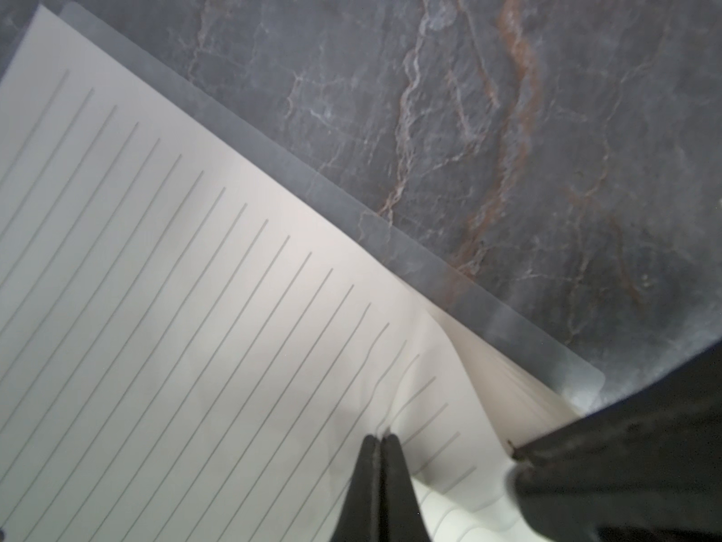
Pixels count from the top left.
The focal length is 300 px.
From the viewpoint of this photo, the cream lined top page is 9.8 centimetres away.
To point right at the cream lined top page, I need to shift 6.3 centimetres to the left and 2.4 centimetres up.
